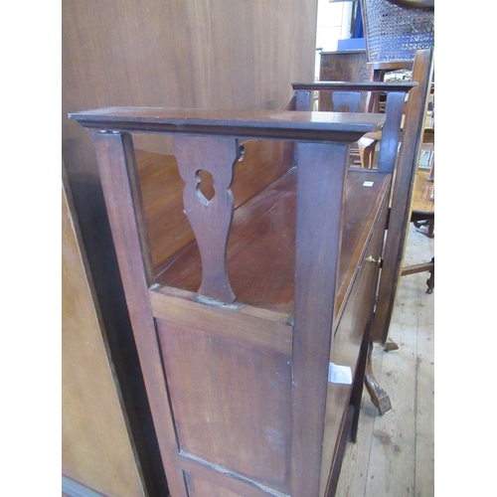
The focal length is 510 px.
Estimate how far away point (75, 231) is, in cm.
65.5
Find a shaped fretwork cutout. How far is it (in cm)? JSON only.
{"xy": [205, 186], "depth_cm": 79.0}
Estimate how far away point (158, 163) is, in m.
0.667
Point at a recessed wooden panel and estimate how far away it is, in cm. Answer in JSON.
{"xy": [229, 402], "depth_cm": 67.3}
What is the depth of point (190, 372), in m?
0.678
